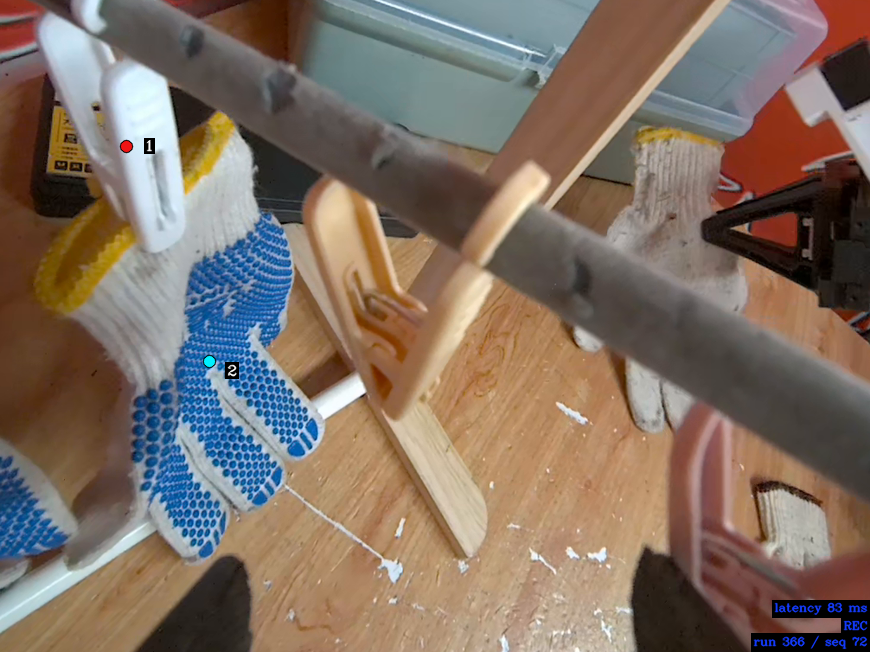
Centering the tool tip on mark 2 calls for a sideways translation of 8.8cm to the left.
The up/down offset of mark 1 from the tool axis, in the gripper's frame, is 4.6cm up.
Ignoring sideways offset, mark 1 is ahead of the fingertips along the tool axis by 7.4cm.
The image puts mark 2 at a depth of 22.5cm.
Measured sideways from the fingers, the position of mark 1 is 7.5cm to the left.
